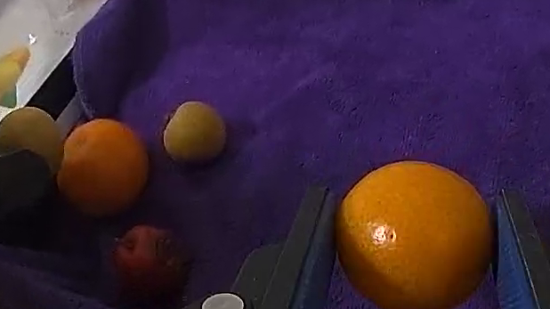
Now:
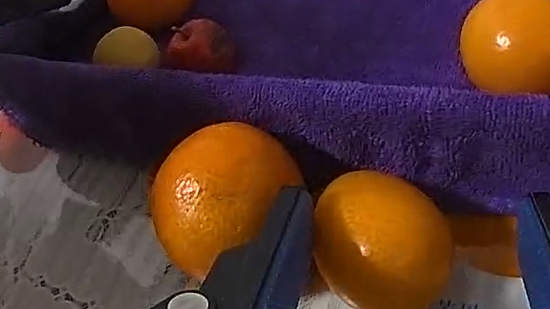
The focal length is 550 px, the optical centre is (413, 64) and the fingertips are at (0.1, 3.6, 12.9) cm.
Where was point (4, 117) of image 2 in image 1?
out of view
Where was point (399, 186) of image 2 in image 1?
out of view
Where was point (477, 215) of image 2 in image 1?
out of view
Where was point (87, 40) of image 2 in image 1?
[39, 229]
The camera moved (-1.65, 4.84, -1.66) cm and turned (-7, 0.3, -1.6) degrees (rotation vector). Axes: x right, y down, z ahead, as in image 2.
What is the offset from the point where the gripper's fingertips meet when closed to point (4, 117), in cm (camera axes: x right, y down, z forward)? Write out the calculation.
In image 1: out of view, so can't triangulate
Estimated depth ≈ 20.2 cm
Right of the camera ≈ -18.9 cm
Down from the camera ≈ 2.4 cm
Offset = (right, down, depth) - fingertips = (-18.9, 2.4, 20.2) - (0.1, 3.6, 12.9) = (-19.0, -1.2, 7.3) cm
If I closed now, would that point be between the fingertips? no
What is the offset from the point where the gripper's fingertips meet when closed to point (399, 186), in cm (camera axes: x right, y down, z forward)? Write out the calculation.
In image 1: out of view, so can't triangulate
Estimated depth ≈ 12.3 cm
Right of the camera = (x - centre x) · depth / focal length = (399 - 413) · 12.3 / 550 = -0.3 cm
Down from the camera = (y - centre y) · depth / focal length = (186 - 64) · 12.3 / 550 = 2.7 cm
Offset = (right, down, depth) - fingertips = (-0.3, 2.7, 12.3) - (0.1, 3.6, 12.9) = (-0.4, -0.9, -0.6) cm
If I closed now, would that point be between the fingertips? maybe
